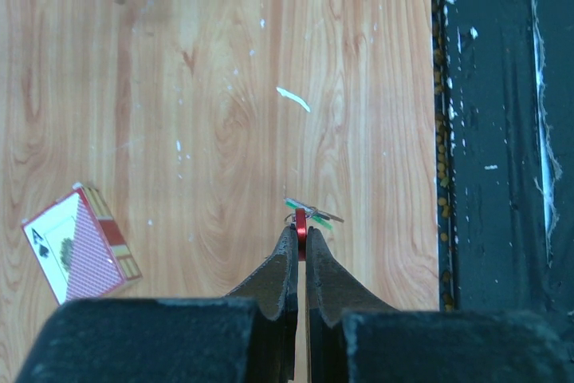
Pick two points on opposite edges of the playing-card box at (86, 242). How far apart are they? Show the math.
True size ≈ 6.9 cm
Opposite edges: (41, 265), (118, 227)
Size in the image = √((118 − 41)² + (265 − 227)²) = 86 px
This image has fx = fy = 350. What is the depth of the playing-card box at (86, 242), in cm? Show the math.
Depth = focal length × true size / size in the image = 350 × 6.9 / 86 = 28.1 cm
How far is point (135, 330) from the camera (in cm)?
3.3
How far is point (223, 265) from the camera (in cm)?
28.3
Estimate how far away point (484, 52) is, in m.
0.262
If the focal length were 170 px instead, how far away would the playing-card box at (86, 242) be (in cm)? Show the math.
Depth = focal length × true size / size in the image = 170 × 6.9 / 86 = 13.6 cm
